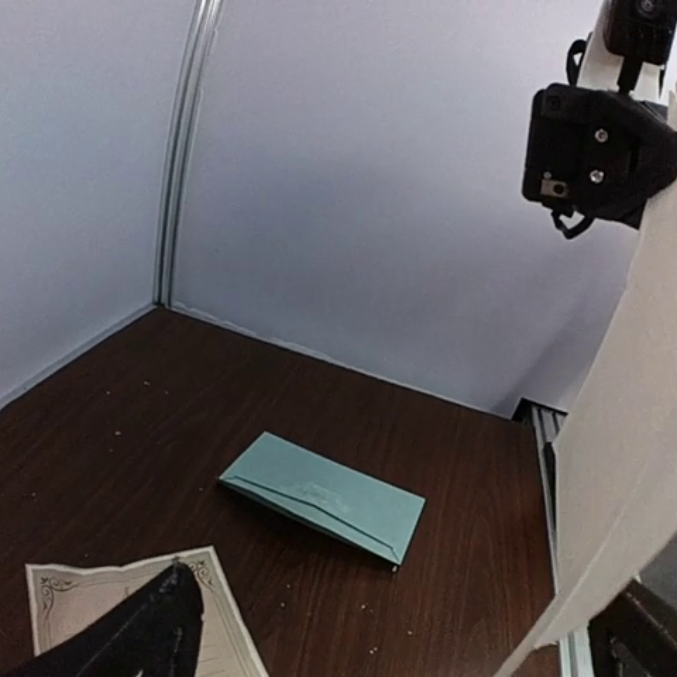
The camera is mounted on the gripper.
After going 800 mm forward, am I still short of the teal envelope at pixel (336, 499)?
No

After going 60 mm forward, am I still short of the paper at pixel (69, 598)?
Yes

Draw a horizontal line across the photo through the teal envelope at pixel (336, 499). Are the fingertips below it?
Yes

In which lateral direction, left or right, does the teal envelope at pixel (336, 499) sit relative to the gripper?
Left

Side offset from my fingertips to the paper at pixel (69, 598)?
Left 276 mm

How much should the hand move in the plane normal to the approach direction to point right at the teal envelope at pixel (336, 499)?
Left 66 mm, down 276 mm

